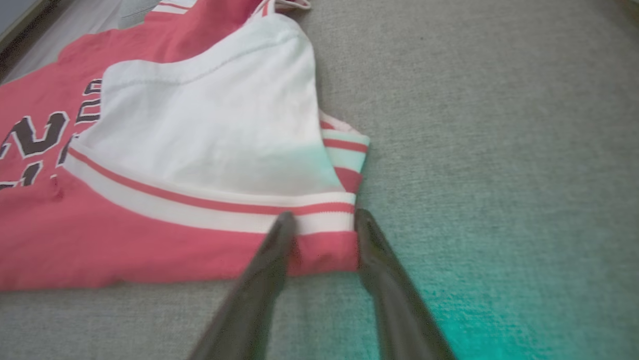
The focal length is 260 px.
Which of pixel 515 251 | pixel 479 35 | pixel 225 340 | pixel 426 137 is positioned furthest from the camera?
pixel 479 35

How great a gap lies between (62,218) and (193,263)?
8.5cm

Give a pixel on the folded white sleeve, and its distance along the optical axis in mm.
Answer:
(206, 114), 129 mm

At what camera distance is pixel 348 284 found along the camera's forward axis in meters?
0.093

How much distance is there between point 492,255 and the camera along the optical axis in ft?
0.282

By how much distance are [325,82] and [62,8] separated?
334.7cm

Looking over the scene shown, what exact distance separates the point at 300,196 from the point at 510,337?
87 mm

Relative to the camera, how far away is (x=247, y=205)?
0.110 meters

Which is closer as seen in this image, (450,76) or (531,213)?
(531,213)

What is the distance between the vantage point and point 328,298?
0.092 metres

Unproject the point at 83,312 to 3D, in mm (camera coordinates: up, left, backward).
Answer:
(-63, 113, -114)

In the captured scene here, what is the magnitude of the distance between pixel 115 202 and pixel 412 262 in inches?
5.54

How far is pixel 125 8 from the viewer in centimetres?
48.0

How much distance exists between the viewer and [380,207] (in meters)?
0.102

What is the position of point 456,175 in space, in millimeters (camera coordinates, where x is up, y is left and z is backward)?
(2, -54, -101)

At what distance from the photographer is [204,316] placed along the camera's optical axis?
100 millimetres

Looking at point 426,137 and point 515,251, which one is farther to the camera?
point 426,137

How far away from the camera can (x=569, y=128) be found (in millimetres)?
100
